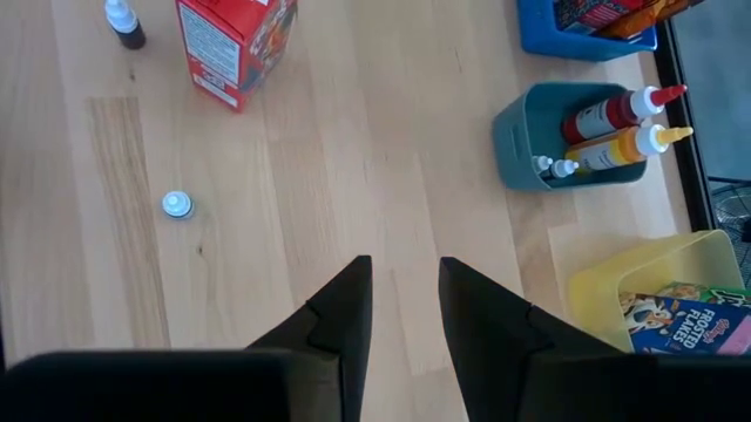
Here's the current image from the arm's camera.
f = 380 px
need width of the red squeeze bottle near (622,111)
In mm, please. roughly 32 millimeters
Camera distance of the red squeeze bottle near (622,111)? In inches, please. Roughly 14.6 inches.
